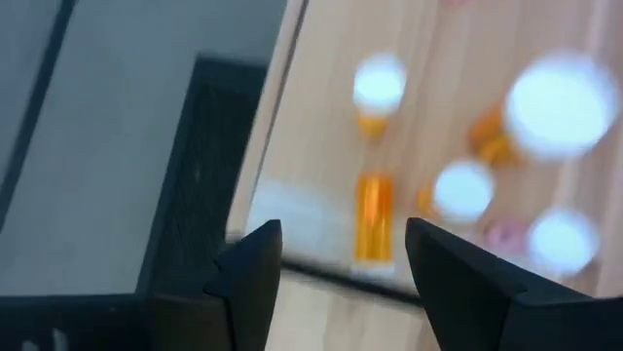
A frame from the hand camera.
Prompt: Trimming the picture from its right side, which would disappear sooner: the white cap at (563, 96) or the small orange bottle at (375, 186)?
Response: The white cap

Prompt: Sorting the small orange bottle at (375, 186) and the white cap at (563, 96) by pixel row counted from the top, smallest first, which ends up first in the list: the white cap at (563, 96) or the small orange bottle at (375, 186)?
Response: The white cap

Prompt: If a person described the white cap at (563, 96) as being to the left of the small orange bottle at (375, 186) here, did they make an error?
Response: Yes

